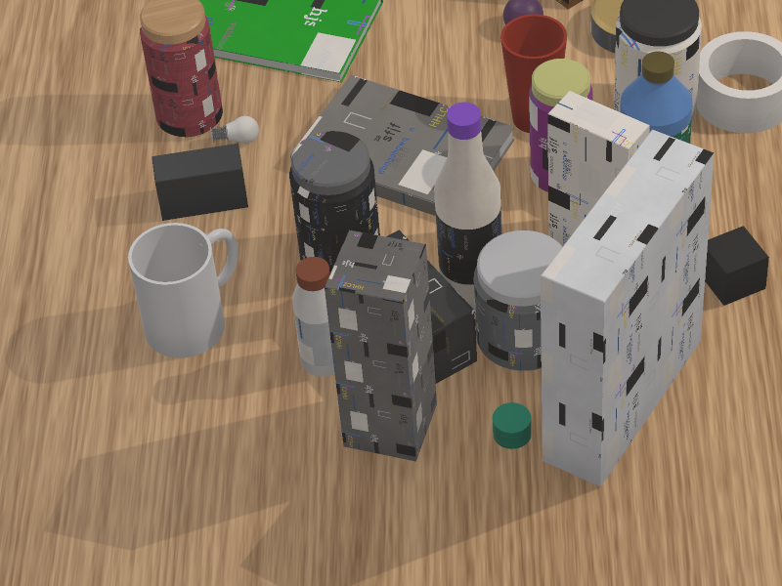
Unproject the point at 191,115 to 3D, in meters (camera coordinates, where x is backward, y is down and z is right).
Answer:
(-2.240, -0.179, -0.202)

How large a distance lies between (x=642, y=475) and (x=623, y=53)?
45.0 centimetres

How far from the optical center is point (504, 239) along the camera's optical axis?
200.5cm

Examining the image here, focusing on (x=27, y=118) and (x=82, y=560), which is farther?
(x=27, y=118)

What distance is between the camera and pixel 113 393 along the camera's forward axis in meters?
2.049

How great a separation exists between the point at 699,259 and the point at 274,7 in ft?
2.125

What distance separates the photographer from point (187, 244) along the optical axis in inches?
81.16

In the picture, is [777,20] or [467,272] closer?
[467,272]

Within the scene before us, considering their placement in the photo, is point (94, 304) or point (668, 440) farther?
point (94, 304)

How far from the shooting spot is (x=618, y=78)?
7.221 feet

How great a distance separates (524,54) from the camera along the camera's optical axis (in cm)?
222.5

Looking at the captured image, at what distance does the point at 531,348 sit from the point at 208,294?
300mm

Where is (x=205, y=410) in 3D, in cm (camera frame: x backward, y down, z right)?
(-202.9, 10.8, -17.0)

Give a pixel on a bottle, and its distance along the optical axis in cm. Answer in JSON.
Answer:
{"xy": [313, 316], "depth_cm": 198.4}

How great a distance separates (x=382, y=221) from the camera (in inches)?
85.61

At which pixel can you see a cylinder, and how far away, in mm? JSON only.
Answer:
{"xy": [511, 425], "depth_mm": 1967}

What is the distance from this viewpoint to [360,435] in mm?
1970

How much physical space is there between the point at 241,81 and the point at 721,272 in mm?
572

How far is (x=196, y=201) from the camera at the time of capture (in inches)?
85.80
